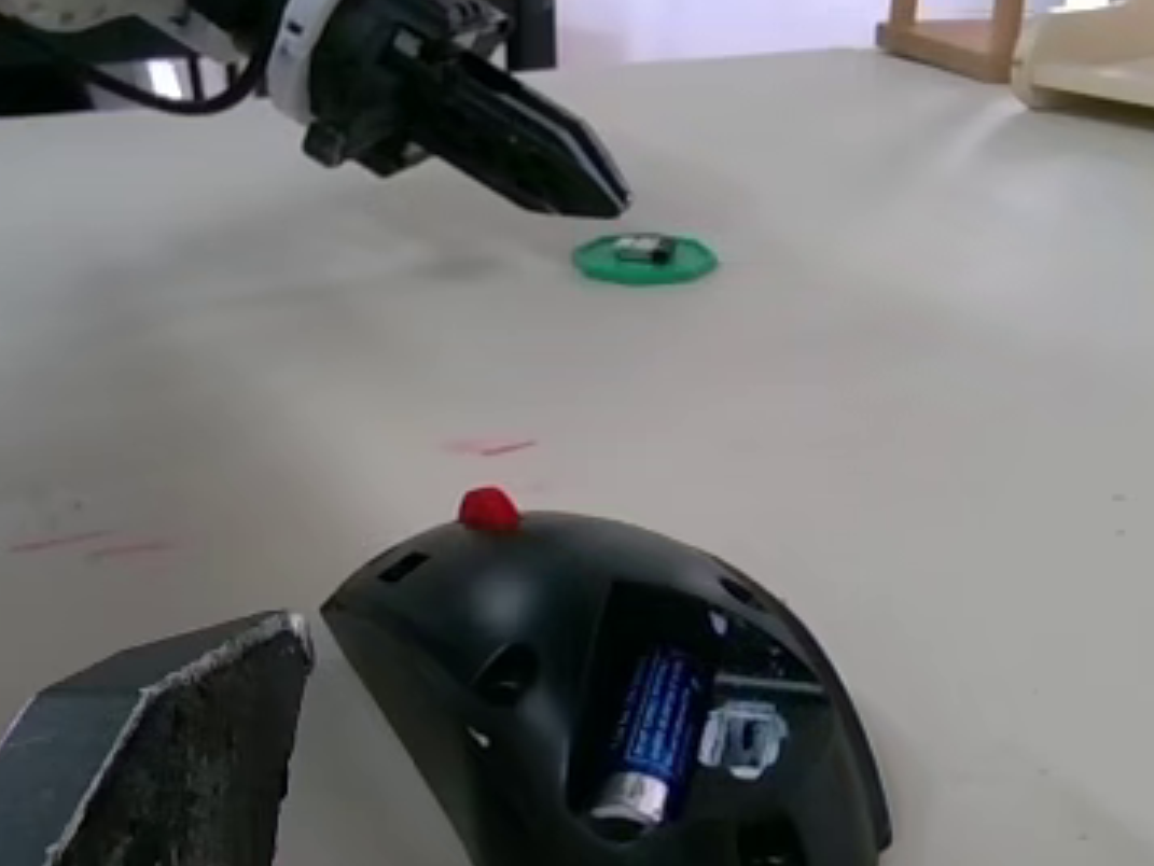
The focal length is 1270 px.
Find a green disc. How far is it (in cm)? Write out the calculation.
Location: (644, 256)
Edge pixels: (577, 260), (715, 260)
Size in pixels = 715 - 577 = 138 px
Actual size ~ 4.6 cm
Depth = focal length * actual size / size in pixels = 1270 * 4.6 / 138 = 42.3 cm
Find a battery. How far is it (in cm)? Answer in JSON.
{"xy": [667, 693], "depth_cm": 18.1}
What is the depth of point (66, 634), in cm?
23.5
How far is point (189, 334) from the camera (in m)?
0.371
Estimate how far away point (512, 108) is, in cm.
42.0
